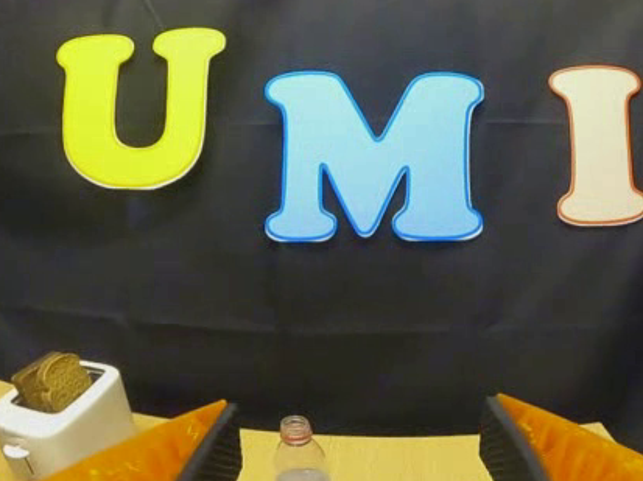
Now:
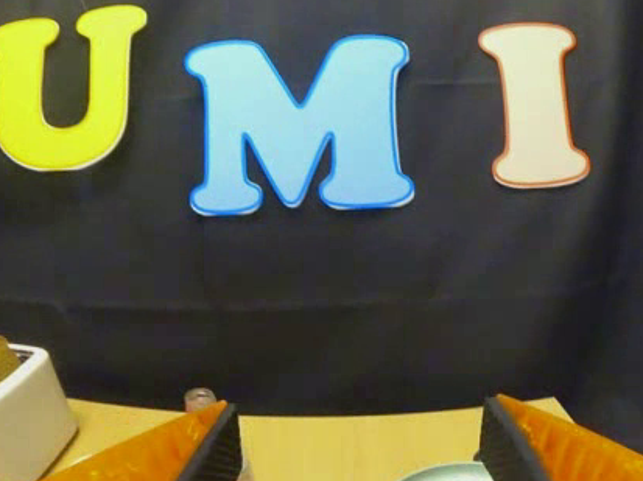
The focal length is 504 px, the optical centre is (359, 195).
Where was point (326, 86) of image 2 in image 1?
[403, 121]
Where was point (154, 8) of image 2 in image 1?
[232, 32]
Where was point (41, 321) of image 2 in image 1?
[103, 335]
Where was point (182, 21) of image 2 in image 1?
[260, 46]
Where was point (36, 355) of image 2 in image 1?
[107, 373]
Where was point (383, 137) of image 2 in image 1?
[456, 173]
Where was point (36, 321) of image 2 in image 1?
[98, 335]
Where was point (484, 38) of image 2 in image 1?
[555, 79]
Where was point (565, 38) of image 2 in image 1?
[631, 81]
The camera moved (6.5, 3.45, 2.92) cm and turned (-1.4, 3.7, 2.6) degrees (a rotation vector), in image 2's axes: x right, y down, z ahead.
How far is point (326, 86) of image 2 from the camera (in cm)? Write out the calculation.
In image 1: (403, 121)
Lens distortion: too large to triangulate
Estimated depth ≈ 75.6 cm
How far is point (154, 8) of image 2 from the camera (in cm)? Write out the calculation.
In image 1: (232, 32)
Lens distortion: too large to triangulate
Estimated depth ≈ 74.1 cm
